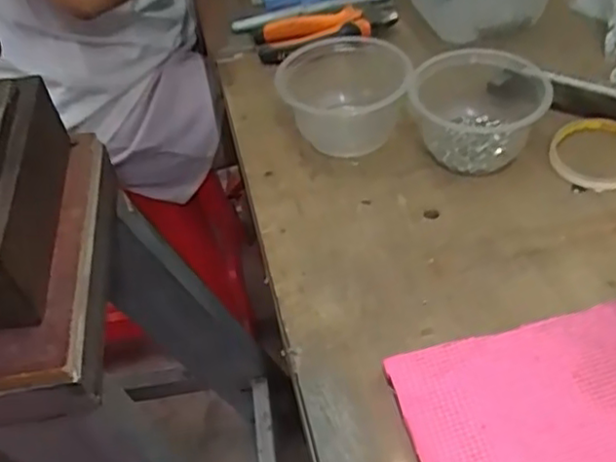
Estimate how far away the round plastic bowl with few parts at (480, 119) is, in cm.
58.1
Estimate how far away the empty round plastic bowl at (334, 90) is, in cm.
59.2
